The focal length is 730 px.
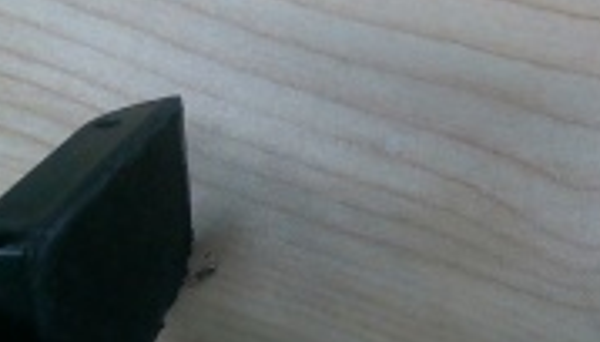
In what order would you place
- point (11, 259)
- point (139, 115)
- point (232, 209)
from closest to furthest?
point (11, 259), point (139, 115), point (232, 209)

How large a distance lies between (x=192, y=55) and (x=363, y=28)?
2.8 cm

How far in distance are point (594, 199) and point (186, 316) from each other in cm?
6.0

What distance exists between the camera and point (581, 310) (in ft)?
0.317

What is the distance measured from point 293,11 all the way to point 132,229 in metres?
0.056

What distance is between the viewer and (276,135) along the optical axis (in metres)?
0.113

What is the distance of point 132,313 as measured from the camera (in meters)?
0.080

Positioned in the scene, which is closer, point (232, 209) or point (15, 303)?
point (15, 303)

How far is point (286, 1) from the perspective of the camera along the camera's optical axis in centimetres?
12.3

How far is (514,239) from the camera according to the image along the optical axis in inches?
4.00

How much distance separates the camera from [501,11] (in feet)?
0.382

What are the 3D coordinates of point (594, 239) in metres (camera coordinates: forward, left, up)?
(0.100, -0.042, -0.010)

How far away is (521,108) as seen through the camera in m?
0.109

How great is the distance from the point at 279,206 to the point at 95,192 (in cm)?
4.0

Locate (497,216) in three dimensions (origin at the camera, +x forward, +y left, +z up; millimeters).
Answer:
(103, -29, -7)

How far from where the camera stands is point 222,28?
122 millimetres

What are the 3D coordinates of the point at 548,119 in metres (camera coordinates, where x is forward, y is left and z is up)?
(0.108, -0.038, 0.008)

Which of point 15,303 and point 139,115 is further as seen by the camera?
point 139,115

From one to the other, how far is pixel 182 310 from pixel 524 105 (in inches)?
2.29

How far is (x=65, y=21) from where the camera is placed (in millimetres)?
126

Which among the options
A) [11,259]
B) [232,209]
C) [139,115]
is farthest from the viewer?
[232,209]

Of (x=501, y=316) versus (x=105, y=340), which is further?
(x=501, y=316)

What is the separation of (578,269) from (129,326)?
59 mm
